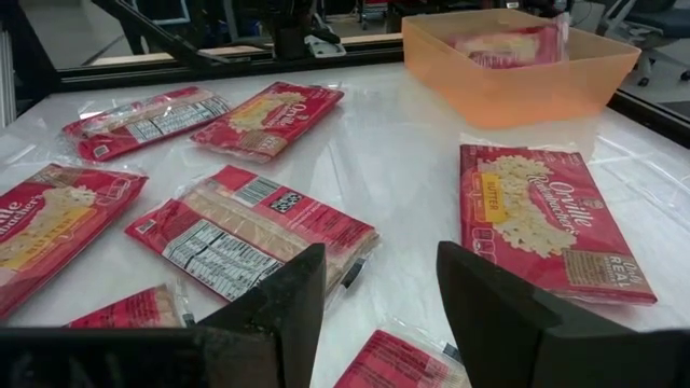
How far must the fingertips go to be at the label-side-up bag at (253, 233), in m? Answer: From the end effector fingertips to the label-side-up bag at (253, 233) it is 0.155 m.
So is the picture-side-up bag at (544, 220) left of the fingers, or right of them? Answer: The lateral correction needed for the picture-side-up bag at (544, 220) is to the right.
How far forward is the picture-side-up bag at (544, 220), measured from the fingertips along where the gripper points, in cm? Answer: Counting only the direction the gripper points, the picture-side-up bag at (544, 220) is ahead of the jaw tips by 12.4 cm.
